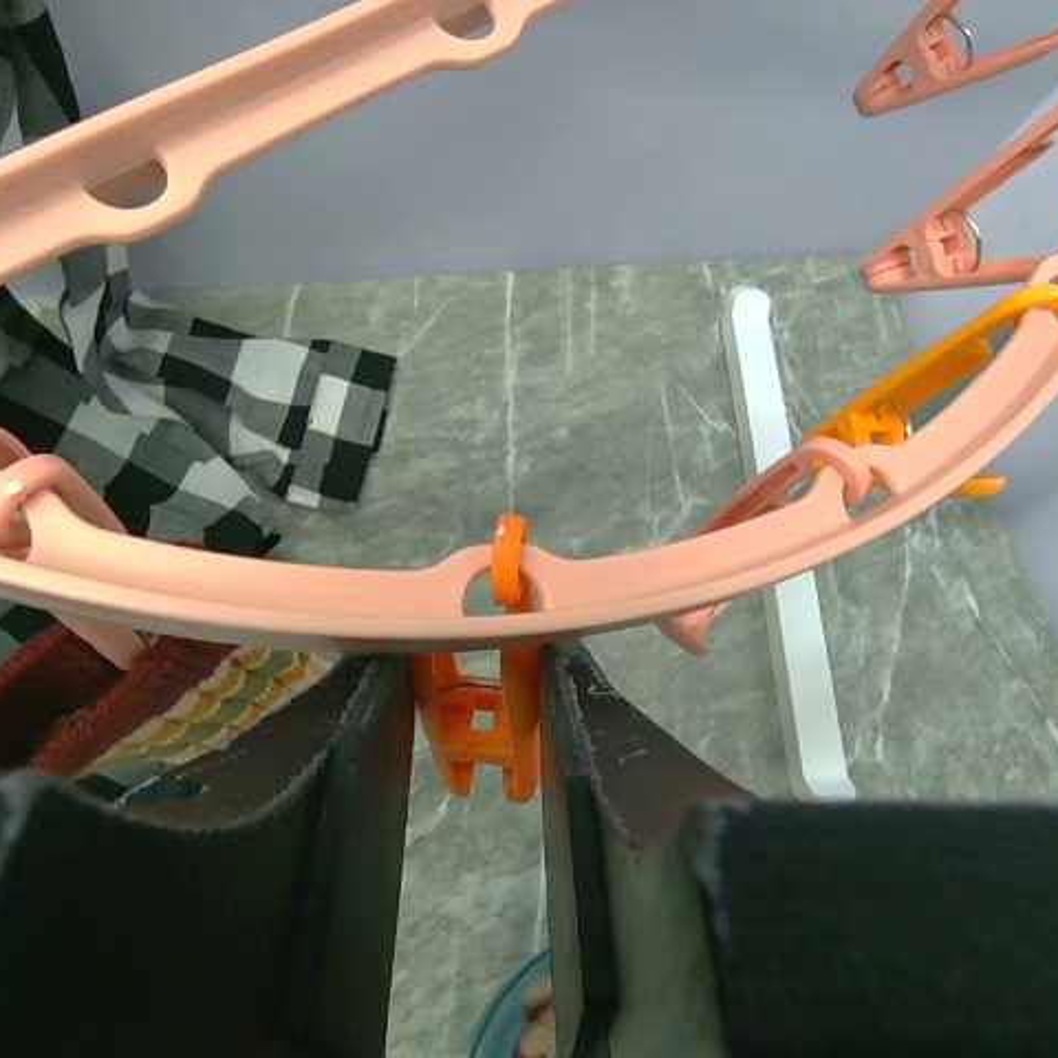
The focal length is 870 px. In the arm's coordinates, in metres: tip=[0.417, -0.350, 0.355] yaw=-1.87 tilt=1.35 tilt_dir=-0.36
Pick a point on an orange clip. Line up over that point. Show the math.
Orange clip: pixel (455, 695)
Where the gripper would land: (483, 637)
Error right in the image ≈ -0.004 m
Error up in the image ≈ -0.011 m
Image right, in the arm's axes = (cos(yaw), sin(yaw)) = (cos(-1.87), sin(-1.87)) = (-0.295, -0.956)
Image up, in the arm's axes = (-sin(yaw), cos(yaw)) = (0.956, -0.295)
Move = error right × image right + error up × image up = -0.004 × (-0.295, -0.956) + (-0.011) × (0.956, -0.295) = (-0.009, 0.007) m
Target = tip + move = (0.417, -0.350) + (-0.009, 0.007) = (0.408, -0.343) m
Length of the move = √((-0.009)² + 0.007²) = 0.011 m
Lined up before the move (within 0.02 m)? 0.011 < 0.02, so yes
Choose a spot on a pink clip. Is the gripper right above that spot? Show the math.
Pink clip: pixel (933, 54)
Where the gripper would land: (483, 637)
Error right in the image ≈ 0.126 m
Error up in the image ≈ 0.191 m
Image right, in the arm's axes = (cos(yaw), sin(yaw)) = (cos(-1.87), sin(-1.87)) = (-0.295, -0.956)
Image up, in the arm's axes = (-sin(yaw), cos(yaw)) = (0.956, -0.295)
Move = error right × image right + error up × image up = 0.126 × (-0.295, -0.956) + 0.191 × (0.956, -0.295) = (0.145, -0.177) m
Target = tip + move = (0.417, -0.350) + (0.145, -0.177) = (0.562, -0.527) m
Length of the move = √(0.145² + (-0.177)²) = 0.229 m
Lined up (within 0.02 m)? 0.229 ≥ 0.02, so no
